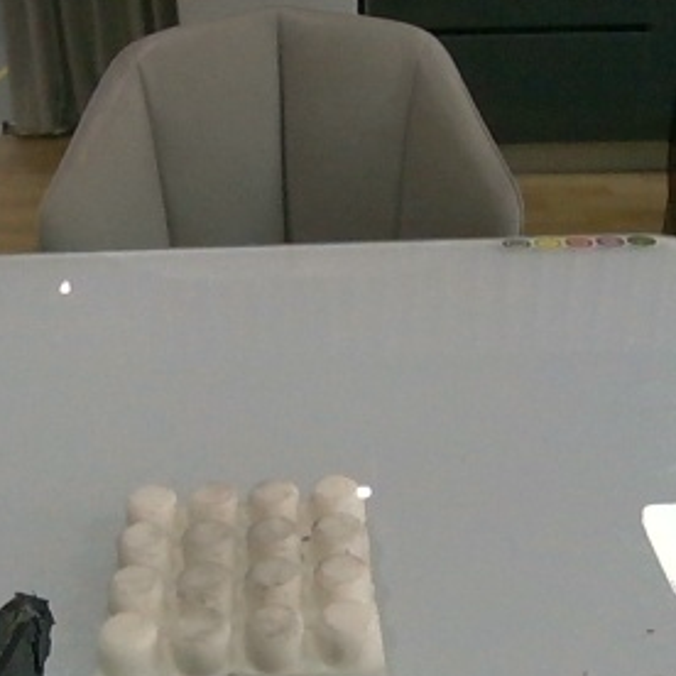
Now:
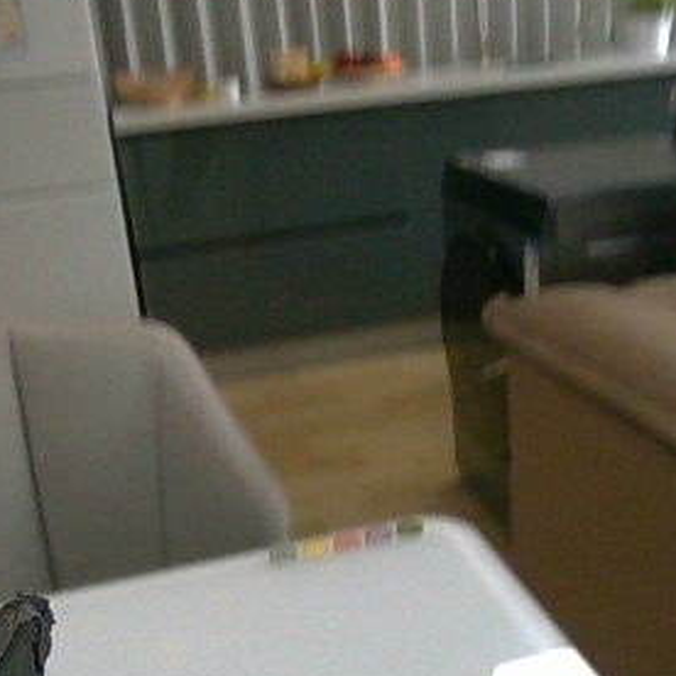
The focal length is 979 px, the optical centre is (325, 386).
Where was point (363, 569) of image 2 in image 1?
[590, 262]
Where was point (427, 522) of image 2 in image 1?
[659, 239]
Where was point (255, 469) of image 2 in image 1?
[495, 169]
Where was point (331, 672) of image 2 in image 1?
[554, 328]
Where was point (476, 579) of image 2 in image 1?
out of view
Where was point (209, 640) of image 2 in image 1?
[440, 293]
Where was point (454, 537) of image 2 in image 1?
out of view
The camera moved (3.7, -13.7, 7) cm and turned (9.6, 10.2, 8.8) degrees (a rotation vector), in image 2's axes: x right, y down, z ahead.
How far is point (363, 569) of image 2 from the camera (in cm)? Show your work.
Match in image 1: (590, 262)
Lens distortion: small
Corrected for the turn = (590, 262) rotated by (-9.6, -10.2, -8.8) degrees = (400, 403)
Parallax in y = 403 - 569 = -166 px
Pixels from centre = 403 - 386 = 17 px
Depth = (focal length * move down - pixels from centre * move ahead) / parallax = (979 * (-13.7) - 17 * 7) / (-166) = (-13412.3 - 119) / (-166) = -13531.3 / (-166) = 81.5 cm
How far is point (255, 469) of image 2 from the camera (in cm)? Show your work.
Match in image 1: (495, 169)
Lens distortion: small
Corrected for the turn = (495, 169) rotated by (-9.6, -10.2, -8.8) degrees = (296, 328)
Parallax in y = 328 - 469 = -141 px
Pixels from centre = 328 - 386 = -58 px
Depth = (focal length * move down - pixels from centre * move ahead) / parallax = (979 * (-13.7) - (-58) * 7) / (-141) = (-13412.3 - (-406)) / (-141) = -13006.3 / (-141) = 92.2 cm
